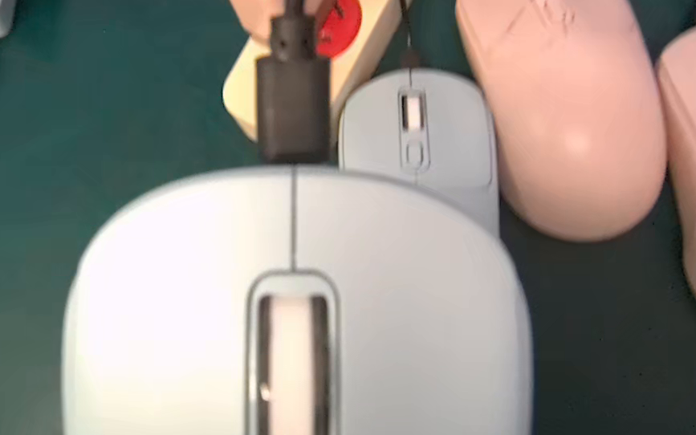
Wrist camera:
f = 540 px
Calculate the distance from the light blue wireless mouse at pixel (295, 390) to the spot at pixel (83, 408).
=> Looks like 3.0cm.
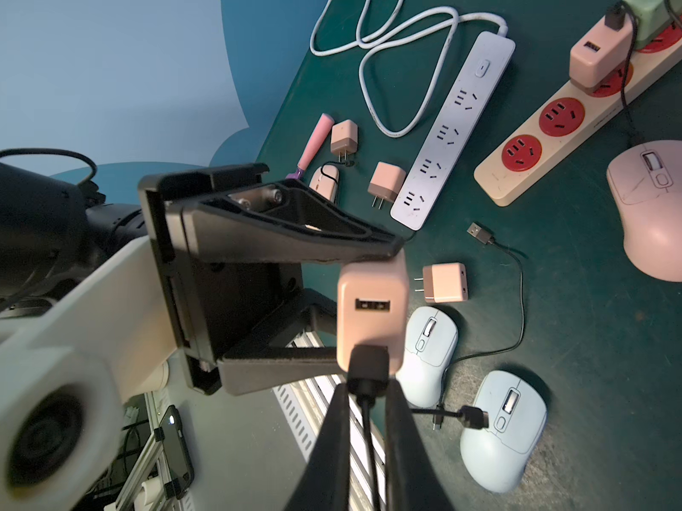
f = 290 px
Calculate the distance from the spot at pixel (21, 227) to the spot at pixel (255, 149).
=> Looks like 62.7cm.
